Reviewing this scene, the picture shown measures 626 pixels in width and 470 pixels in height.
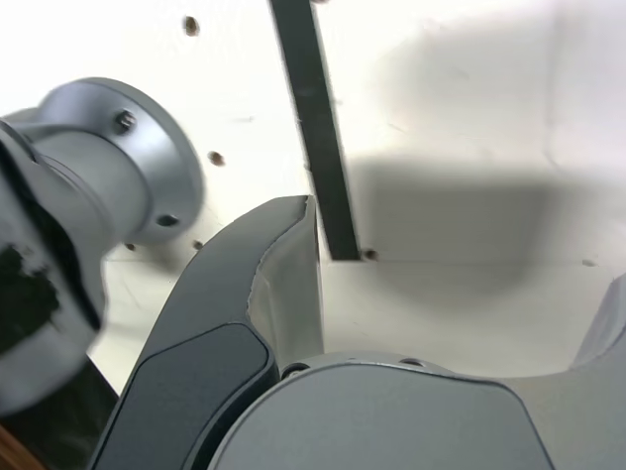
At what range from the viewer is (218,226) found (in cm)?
24.7

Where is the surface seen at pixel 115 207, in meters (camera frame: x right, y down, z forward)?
(-0.102, -0.014, 0.198)

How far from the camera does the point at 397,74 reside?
0.557ft

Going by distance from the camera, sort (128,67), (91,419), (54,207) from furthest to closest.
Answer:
(91,419)
(128,67)
(54,207)

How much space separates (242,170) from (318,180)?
0.044m

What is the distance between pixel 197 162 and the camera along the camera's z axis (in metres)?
0.222

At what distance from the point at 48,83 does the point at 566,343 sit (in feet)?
1.111

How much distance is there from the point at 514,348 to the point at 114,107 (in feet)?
0.893

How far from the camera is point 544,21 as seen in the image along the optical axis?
146 millimetres

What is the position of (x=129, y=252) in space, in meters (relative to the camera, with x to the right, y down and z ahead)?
(-0.136, 0.013, 0.284)

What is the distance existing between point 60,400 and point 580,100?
0.724 m

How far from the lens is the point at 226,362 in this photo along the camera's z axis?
0.225ft

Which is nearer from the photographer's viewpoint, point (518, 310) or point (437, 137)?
point (437, 137)

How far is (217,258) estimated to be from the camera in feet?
0.303

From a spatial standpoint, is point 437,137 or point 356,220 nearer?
point 437,137

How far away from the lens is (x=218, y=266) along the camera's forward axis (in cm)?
9.0

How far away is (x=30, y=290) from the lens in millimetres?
161

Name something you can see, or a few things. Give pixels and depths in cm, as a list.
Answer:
- straight black strip (314, 126): 19.3 cm
